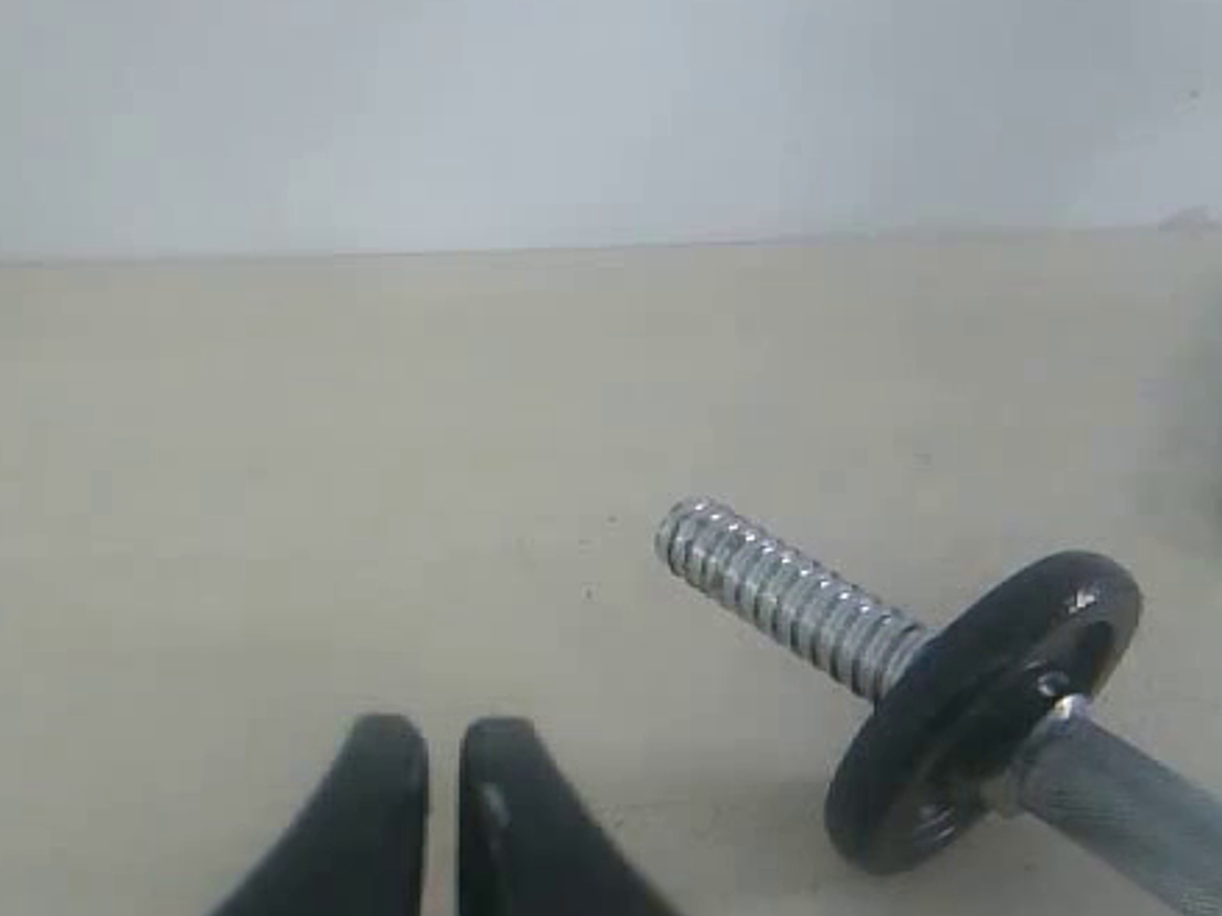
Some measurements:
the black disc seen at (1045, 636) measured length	9.1 cm
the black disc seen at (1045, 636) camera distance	30.3 cm
